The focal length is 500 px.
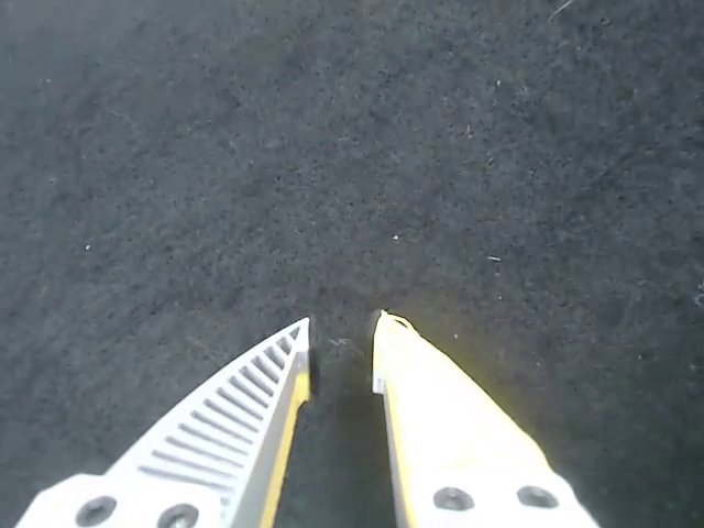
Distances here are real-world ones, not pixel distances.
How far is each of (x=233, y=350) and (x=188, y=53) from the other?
8.9cm

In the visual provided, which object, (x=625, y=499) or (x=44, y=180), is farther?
(x=44, y=180)

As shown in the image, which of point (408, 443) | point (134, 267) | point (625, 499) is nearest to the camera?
point (408, 443)

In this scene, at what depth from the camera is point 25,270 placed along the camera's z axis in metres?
0.142

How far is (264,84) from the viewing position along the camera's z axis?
146mm

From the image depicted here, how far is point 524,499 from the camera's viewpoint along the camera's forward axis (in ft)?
0.242

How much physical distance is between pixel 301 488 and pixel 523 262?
81 millimetres

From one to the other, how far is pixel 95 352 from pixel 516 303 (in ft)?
0.369

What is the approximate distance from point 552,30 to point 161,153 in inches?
4.61

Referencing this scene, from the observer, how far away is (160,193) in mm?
143

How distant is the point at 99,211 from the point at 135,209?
1.1 centimetres

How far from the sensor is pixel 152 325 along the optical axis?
0.136 m

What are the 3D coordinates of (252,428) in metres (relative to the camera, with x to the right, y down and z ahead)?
(-0.016, 0.031, 0.091)

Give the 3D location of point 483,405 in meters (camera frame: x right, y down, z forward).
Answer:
(0.027, 0.027, 0.094)

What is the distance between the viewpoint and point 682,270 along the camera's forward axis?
4.99 inches

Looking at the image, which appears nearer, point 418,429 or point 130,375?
point 418,429

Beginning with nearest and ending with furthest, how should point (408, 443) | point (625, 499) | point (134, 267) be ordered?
point (408, 443) → point (625, 499) → point (134, 267)

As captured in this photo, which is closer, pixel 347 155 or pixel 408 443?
pixel 408 443

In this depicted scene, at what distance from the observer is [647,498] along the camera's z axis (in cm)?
11.8

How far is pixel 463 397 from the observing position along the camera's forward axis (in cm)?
9.5

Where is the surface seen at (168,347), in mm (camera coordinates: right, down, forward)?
(-46, 24, 135)

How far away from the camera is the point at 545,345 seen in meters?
0.126

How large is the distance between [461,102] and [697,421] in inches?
3.94
